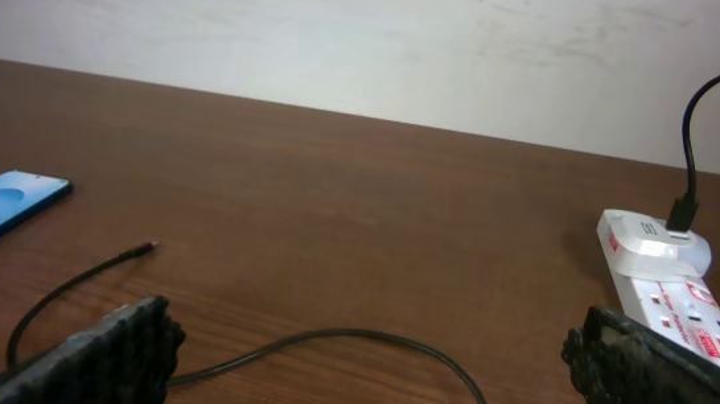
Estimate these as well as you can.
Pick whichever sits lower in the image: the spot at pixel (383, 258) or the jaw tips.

the jaw tips

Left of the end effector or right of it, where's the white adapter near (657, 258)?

right

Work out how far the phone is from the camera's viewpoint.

15.0 inches

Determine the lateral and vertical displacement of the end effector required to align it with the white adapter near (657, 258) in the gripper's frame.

right: 8.5 inches / down: 5.2 inches

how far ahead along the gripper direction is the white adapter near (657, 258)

7.9 inches

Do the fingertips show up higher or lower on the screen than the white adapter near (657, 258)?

lower

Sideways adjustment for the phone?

left: 13.5 inches

